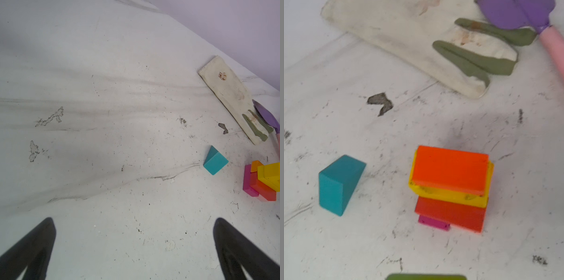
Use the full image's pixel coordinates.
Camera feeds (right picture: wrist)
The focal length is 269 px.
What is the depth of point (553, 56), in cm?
26.4
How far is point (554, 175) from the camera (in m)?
0.256
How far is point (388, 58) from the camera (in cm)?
32.4
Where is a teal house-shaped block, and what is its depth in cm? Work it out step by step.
Location: (339, 189)
Opposite edges: (319, 173), (354, 191)
Apparent size = √((354 - 319)² + (191 - 173)²) = 39 px
Real size ≈ 3.7 cm
Distance = focal length · real size / apparent size = 269 · 3.7 / 39 = 25.5 cm
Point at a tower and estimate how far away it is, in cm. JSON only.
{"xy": [450, 185], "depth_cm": 18.3}
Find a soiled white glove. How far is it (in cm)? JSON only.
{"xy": [409, 16], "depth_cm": 32.4}
